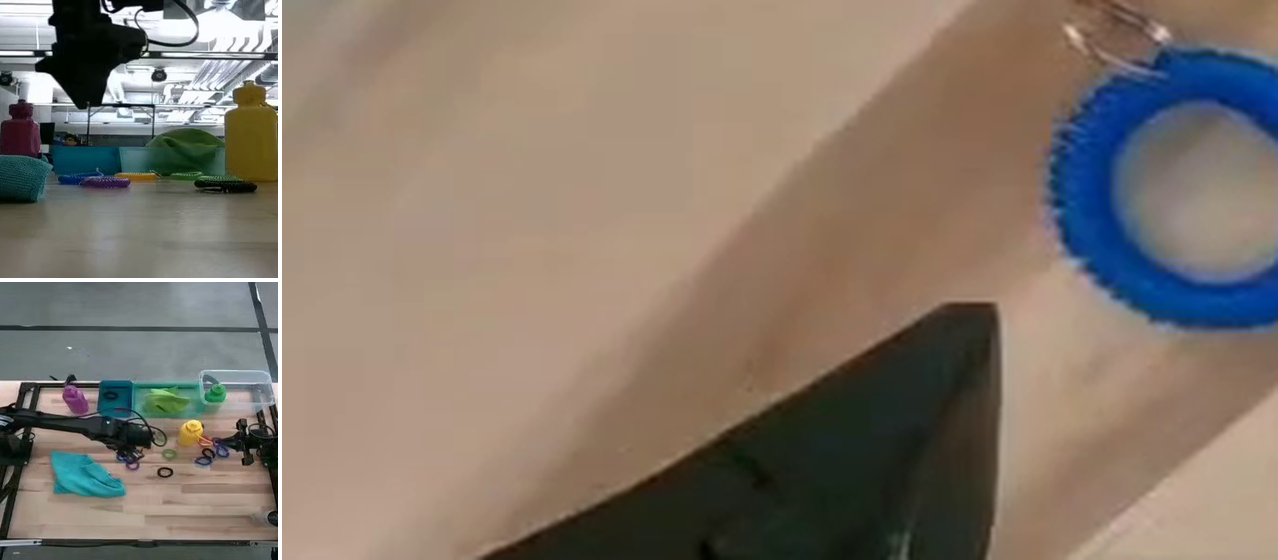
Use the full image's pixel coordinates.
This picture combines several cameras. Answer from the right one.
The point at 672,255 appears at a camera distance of 273 mm.
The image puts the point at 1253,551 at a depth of 244 mm.
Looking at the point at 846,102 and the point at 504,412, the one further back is the point at 504,412.
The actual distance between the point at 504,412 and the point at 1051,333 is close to 135 mm.
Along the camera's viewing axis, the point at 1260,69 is 210 mm out.
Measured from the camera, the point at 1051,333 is 247 mm away.
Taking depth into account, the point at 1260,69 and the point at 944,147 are 65 mm apart.
